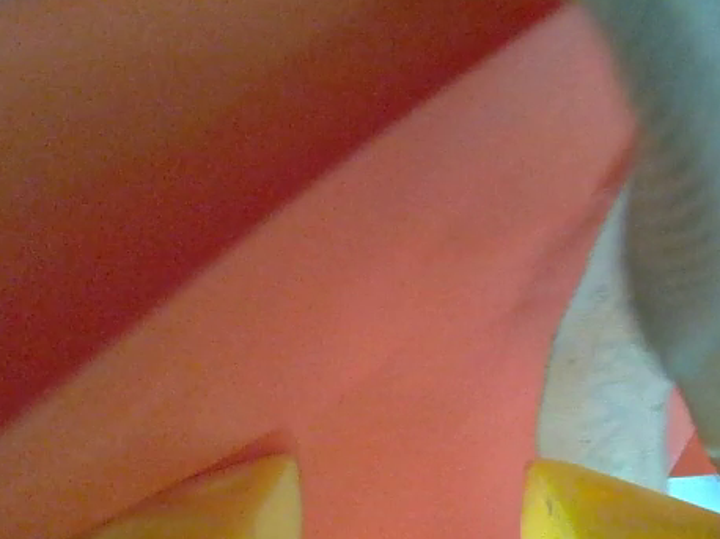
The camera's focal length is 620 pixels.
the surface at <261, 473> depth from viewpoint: 3.2 inches
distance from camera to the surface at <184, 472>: 3.1 inches
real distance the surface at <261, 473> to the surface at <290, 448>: 0.4 inches
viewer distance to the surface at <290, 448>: 3.6 inches
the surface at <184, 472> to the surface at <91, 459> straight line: 0.6 inches
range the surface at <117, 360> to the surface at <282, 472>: 1.2 inches
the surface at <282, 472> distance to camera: 3.3 inches
